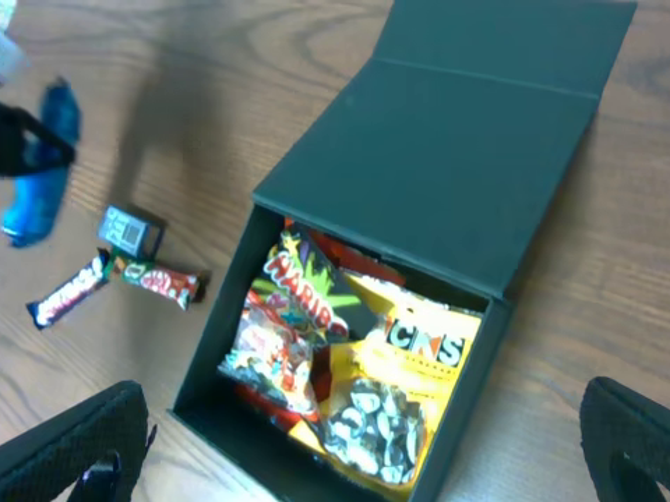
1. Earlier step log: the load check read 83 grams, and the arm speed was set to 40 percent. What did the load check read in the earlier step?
The load check read 83 grams.
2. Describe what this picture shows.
An open dark green box holding colourful snack packets sits on a wooden surface, with a few small wrapped items lying to its left and a blurry blue item near the left edge.
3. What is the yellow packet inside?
The yellow packet is inside the open dark green box.
4. Camera distance of the container at (458, 166)? Round it.
about 12 inches
5. How long would a straight line from the dark packet at (131, 227) to point (256, 350) be? Round it.
about 10 inches
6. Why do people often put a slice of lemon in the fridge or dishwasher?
They do it to help freshen the smell.
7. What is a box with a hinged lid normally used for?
Storing or carrying things
